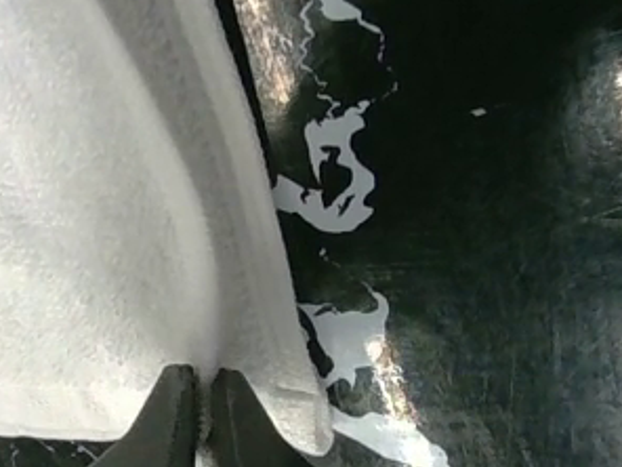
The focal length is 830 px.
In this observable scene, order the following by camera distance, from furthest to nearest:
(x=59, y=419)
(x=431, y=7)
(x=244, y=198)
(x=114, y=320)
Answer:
(x=59, y=419)
(x=114, y=320)
(x=244, y=198)
(x=431, y=7)

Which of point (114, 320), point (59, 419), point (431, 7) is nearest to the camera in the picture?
point (431, 7)

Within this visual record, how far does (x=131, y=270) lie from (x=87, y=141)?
2.7 cm

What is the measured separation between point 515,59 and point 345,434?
8.3cm

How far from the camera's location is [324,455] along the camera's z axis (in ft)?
0.55

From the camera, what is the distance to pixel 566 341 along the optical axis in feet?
0.45

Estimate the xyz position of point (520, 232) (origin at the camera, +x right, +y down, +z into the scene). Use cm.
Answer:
(3.1, 0.0, 12.6)

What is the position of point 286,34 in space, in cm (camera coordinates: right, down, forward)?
(-0.4, -2.7, 11.5)

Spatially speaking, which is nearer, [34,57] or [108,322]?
[34,57]

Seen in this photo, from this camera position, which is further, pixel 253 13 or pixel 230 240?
pixel 230 240

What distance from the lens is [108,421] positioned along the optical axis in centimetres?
17.6

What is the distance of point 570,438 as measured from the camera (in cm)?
14.9

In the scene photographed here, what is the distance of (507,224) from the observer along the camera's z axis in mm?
126

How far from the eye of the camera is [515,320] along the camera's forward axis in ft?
0.45

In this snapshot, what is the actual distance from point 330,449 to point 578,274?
6.4 cm

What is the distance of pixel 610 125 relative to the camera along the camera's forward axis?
11.3 cm

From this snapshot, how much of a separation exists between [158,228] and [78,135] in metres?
0.02

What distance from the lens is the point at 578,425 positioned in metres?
0.15

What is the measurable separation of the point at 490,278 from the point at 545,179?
0.02 meters

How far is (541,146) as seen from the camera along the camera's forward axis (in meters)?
0.12

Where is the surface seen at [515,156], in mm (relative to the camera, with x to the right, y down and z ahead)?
(28, -10, 119)

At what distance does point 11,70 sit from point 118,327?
0.05 m
